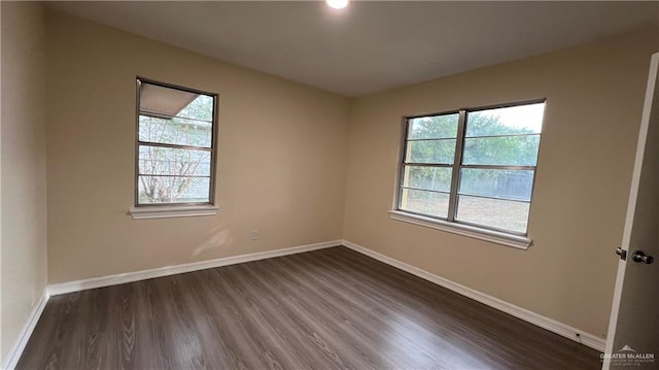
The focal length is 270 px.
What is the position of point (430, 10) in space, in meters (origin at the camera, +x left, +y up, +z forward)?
(-0.72, 1.23, 1.93)

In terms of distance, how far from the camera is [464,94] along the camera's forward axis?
2.99 meters

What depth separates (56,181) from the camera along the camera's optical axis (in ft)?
7.66

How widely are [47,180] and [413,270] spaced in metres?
3.78

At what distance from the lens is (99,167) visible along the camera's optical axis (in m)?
2.52

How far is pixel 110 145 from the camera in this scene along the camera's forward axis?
2.55 m

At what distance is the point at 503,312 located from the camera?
8.55 ft

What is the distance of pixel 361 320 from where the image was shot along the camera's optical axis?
2346mm

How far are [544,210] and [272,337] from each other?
8.32 feet

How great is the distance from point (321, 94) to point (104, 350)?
3578mm

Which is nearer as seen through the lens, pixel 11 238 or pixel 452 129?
pixel 11 238

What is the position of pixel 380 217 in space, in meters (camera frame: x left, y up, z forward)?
(-0.73, -0.47, 3.92)

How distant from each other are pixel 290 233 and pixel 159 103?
89.1 inches

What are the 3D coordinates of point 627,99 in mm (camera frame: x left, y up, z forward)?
(-2200, 631, 2014)

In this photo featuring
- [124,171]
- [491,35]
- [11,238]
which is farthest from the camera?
[124,171]

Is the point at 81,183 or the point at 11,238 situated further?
the point at 81,183

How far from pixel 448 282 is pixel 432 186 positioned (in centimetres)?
114

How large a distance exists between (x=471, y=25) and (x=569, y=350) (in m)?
2.59

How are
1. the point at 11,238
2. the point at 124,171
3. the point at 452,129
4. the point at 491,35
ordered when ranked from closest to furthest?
the point at 11,238
the point at 491,35
the point at 124,171
the point at 452,129

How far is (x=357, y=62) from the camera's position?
2916 mm

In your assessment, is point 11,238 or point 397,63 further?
point 397,63

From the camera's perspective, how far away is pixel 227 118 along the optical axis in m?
3.19

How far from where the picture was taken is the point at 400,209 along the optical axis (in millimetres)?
3775
